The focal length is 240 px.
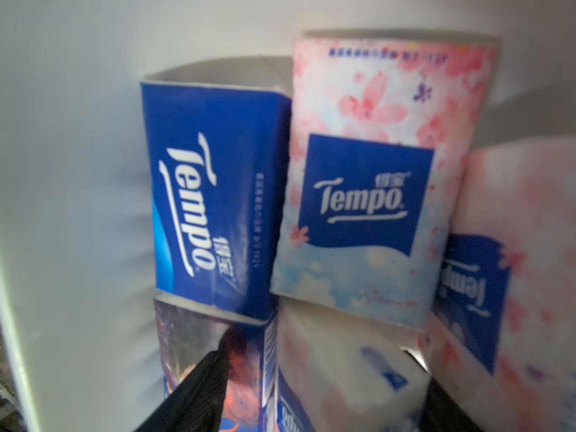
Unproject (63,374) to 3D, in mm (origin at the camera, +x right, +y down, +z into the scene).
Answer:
(-78, 52, 89)

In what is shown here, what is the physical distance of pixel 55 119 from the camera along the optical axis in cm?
7.0

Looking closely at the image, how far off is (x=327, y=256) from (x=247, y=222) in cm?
2.6

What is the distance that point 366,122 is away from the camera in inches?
2.41

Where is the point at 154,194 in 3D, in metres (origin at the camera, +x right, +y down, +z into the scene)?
(-0.042, -0.006, 0.080)

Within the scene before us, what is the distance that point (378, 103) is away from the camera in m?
0.06

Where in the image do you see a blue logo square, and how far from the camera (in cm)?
[367,179], 6.4 cm

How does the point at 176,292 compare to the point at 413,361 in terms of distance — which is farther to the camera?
the point at 176,292

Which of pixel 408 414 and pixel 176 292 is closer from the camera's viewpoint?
pixel 408 414

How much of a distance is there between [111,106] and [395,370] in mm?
110

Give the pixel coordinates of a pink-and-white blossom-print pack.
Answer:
(341, 374)

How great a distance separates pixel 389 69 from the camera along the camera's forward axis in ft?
0.19

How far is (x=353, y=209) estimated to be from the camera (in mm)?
66

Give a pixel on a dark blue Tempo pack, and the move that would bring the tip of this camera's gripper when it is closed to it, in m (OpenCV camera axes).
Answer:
(210,202), offset (-0.031, -0.056, -0.019)

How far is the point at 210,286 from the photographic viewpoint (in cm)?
8.3

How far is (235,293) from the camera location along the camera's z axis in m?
0.08

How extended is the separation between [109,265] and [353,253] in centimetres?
8.7

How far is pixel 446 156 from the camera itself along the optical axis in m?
0.06

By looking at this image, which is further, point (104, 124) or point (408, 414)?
point (104, 124)

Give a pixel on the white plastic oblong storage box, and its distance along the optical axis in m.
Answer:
[56, 149], 0.073 m
